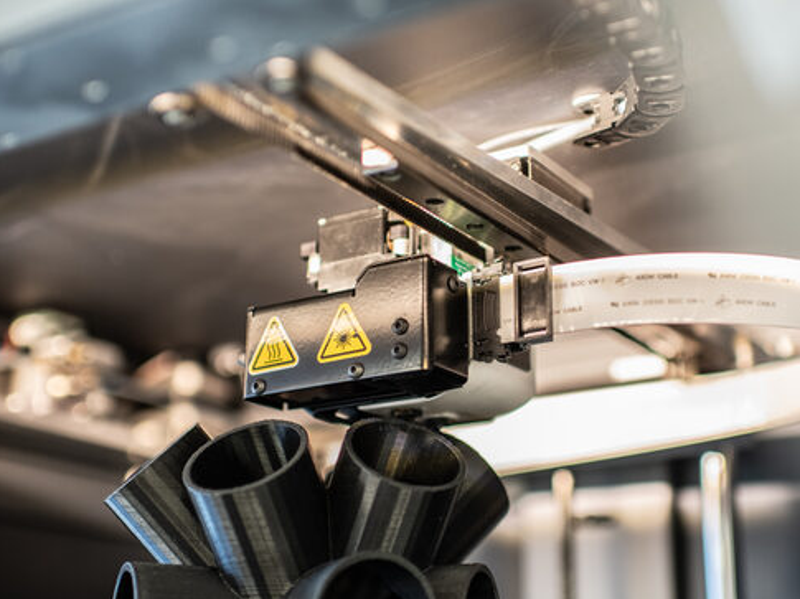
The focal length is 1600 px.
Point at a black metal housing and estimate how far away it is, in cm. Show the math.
Position in the image: (390, 330)
Edges: (246, 375), (469, 311)
Size in the image = sqrt((469 - 246)^2 + (375 - 311)^2) = 232 px
Actual size ≈ 9.2 cm
Depth = focal length * actual size / size in the image = 1600 * 9.2 / 232 = 63.4 cm
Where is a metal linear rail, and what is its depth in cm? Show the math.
Position in the image: (456, 170)
Edges: (301, 71), (634, 253)
Size in the image = sqrt((634 - 301)^2 + (253 - 71)^2) = 379 px
Actual size ≈ 15.3 cm
Depth = focal length * actual size / size in the image = 1600 * 15.3 / 379 = 64.6 cm
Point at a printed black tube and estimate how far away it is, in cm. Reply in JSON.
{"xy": [259, 507], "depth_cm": 60.9}
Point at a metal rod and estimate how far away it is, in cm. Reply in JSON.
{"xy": [721, 581], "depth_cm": 90.4}
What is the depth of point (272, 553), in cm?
61.8
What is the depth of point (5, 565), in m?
0.981
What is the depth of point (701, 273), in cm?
63.3
